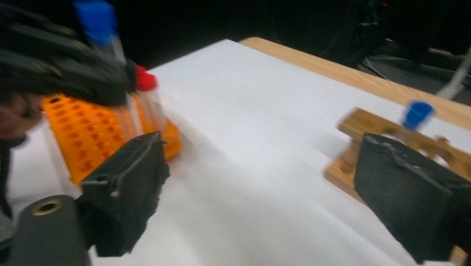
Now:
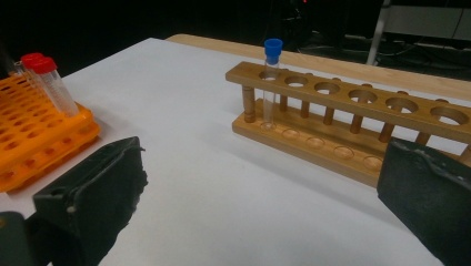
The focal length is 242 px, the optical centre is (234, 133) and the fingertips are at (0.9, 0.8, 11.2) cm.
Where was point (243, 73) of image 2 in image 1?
[360, 126]
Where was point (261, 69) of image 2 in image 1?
[384, 125]
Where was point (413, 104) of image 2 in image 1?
out of view
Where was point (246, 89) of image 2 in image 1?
[356, 142]
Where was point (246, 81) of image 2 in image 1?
[359, 135]
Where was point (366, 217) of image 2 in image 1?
out of view
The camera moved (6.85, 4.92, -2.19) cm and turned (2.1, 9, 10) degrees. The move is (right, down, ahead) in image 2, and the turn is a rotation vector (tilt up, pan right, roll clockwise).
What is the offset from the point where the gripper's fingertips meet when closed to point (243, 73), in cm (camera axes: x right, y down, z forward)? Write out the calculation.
Same point in image 1: (360, 126)
Lens distortion: small
With the camera's turn undone = (360, 126) rotated by (-2.1, -9, -10) degrees = (313, 118)
Shift in x = 313 - 243 = 70 px
Pixels from centre = 313 - 234 = 79 px
Depth = (focal length * move right - pixels from centre * move ahead) / shift = (242 * 6.85 - 79 * (-2.19)) / 70 = (1657.7 - (-173.01)) / 70 = 1830.71 / 70 = 26.2 cm
Right of the camera = (x - centre x) * depth / focal length = (243 - 234) * 26.2 / 242 = 1.0 cm
Down from the camera = (y - centre y) * depth / focal length = (73 - 133) * 26.2 / 242 = -6.5 cm
From the fingertips = (right, down, depth) - fingertips = (1.0, -6.5, 26.2) - (0.9, 0.8, 11.2) = (0.1, -7.3, 15.0) cm
Between the fingers? no
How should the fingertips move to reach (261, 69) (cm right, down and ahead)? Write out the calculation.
Same point in image 1: (384, 125)
Lens distortion: small
With the camera's turn undone = (384, 125) rotated by (-2.1, -9, -10) degrees = (333, 113)
Shift in x = 333 - 261 = 72 px
Pixels from centre = 333 - 234 = 99 px
Depth = (focal length * move right - pixels from centre * move ahead) / shift = (242 * 6.85 - 99 * (-2.19)) / 72 = (1657.7 - (-216.81)) / 72 = 1874.51 / 72 = 26.0 cm
Right of the camera = (x - centre x) * depth / focal length = (261 - 234) * 26.0 / 242 = 2.9 cm
Down from the camera = (y - centre y) * depth / focal length = (69 - 133) * 26.0 / 242 = -6.9 cm
From the fingertips = (right, down, depth) - fingertips = (2.9, -6.9, 26.0) - (0.9, 0.8, 11.2) = (2.0, -7.7, 14.8) cm
Between the fingers? no
